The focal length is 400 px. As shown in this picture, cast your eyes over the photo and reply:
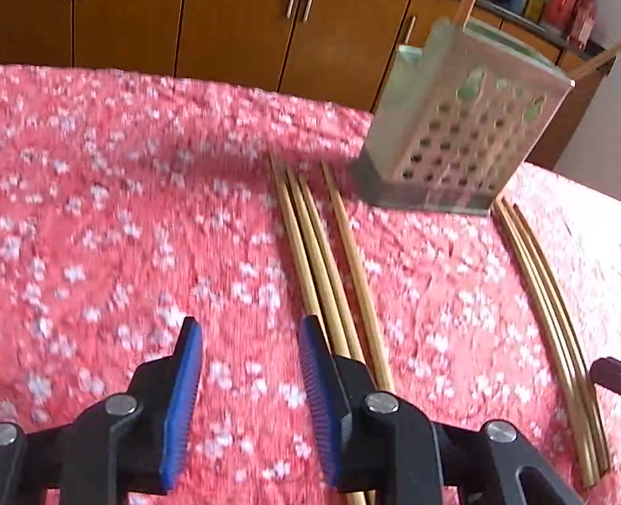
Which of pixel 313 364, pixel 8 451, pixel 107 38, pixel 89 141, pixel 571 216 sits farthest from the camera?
pixel 107 38

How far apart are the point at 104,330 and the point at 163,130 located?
178 millimetres

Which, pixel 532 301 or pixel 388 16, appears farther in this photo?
pixel 388 16

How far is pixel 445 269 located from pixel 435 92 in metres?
0.12

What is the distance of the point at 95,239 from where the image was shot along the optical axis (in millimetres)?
199

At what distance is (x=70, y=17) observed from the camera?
99.8 cm

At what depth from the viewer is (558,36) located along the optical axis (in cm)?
141.5

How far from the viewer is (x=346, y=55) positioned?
1322mm

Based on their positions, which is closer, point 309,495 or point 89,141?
point 309,495

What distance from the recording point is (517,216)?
354 mm

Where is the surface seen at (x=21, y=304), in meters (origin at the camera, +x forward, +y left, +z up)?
(0.157, 0.139, -0.028)

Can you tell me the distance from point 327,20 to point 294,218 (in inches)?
48.56

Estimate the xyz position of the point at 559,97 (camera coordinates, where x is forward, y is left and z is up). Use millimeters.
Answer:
(246, -194, 111)

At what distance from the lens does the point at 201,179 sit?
10.24 inches

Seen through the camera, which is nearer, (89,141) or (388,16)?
(89,141)

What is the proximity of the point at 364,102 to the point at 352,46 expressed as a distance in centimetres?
24.4

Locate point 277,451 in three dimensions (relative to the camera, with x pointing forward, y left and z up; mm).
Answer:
(156, 12, -85)

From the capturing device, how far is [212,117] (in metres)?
0.32

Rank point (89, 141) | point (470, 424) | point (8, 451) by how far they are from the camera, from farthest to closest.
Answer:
point (89, 141) > point (470, 424) > point (8, 451)

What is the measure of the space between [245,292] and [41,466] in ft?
0.50

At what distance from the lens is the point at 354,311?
22.2 cm

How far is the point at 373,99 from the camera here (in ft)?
4.86

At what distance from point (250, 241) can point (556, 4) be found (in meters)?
2.08
